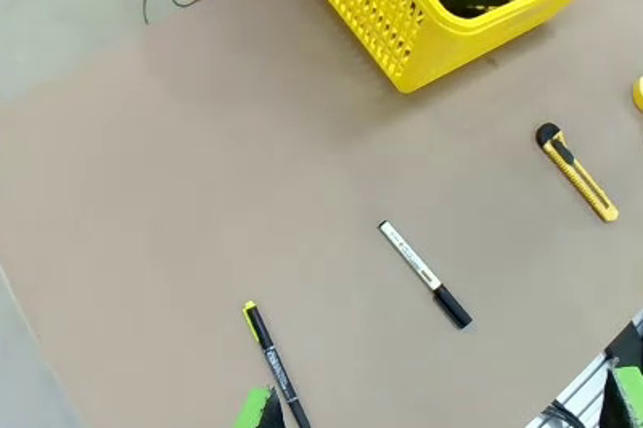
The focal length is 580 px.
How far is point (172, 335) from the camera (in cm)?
50.7
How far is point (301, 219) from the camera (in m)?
0.58
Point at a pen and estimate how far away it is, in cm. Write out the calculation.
Location: (442, 295)
Opposite edges: (382, 222), (465, 324)
Size in pixels = sqrt((465 - 382)**2 + (324 - 222)**2) = 132 px
True size ~ 13.5 cm
Distance from the camera = focal length * true size / size in pixels = 580 * 13.5 / 132 = 59.3 cm
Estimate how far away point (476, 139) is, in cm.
67.0
